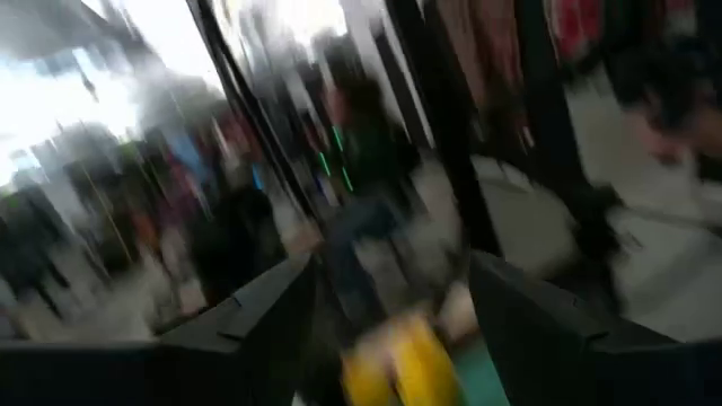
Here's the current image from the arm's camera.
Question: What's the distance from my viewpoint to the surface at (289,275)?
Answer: Depth: 0.086 m.

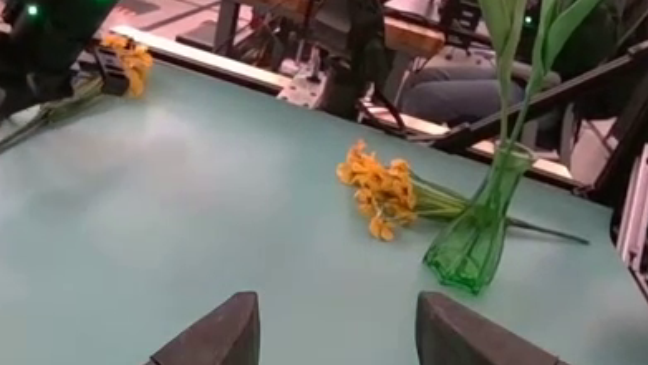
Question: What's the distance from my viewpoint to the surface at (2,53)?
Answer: Depth: 0.457 m.

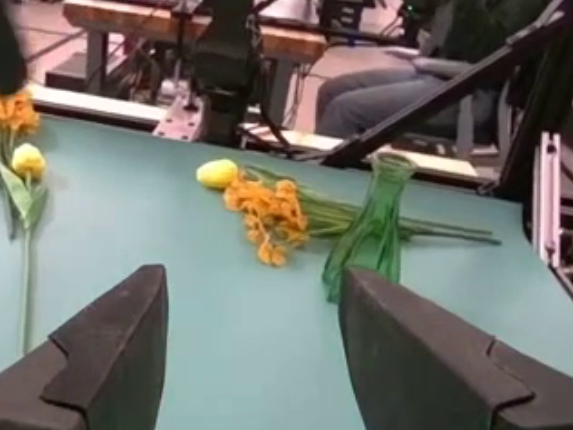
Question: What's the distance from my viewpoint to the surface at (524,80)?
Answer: Depth: 0.722 m.

